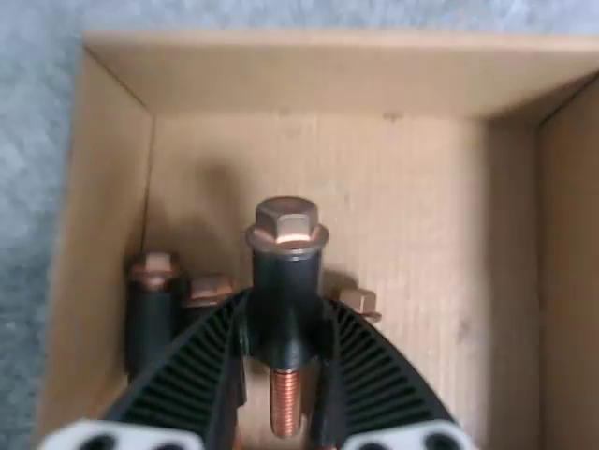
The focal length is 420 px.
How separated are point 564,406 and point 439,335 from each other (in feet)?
0.140

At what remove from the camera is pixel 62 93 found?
0.571 feet

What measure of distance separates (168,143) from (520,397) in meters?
0.160

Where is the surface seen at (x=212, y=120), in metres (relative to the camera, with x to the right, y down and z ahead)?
(-0.039, -0.041, 0.167)

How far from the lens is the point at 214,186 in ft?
0.538

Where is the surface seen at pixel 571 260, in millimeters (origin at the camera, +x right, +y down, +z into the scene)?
(82, 11, 134)

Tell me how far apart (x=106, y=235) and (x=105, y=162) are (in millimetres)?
23

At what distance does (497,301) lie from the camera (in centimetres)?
15.2

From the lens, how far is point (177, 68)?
0.129 metres

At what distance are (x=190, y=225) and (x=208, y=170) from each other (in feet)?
0.074

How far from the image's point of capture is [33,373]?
0.522 ft

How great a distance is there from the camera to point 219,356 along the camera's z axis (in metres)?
0.094

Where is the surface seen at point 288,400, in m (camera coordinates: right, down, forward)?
(-0.006, 0.049, 0.118)

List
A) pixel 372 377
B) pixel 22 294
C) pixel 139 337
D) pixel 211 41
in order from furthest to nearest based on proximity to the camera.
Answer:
pixel 22 294 → pixel 139 337 → pixel 211 41 → pixel 372 377

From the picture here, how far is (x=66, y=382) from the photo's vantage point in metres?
0.118

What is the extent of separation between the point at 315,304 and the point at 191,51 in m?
0.079

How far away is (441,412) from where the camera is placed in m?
0.079

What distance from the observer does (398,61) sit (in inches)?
4.79

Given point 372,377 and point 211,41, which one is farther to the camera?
point 211,41

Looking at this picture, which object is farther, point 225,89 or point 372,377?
point 225,89

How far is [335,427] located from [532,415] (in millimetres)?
105

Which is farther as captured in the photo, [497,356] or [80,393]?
[497,356]

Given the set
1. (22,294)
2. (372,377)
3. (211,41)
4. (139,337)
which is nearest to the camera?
(372,377)
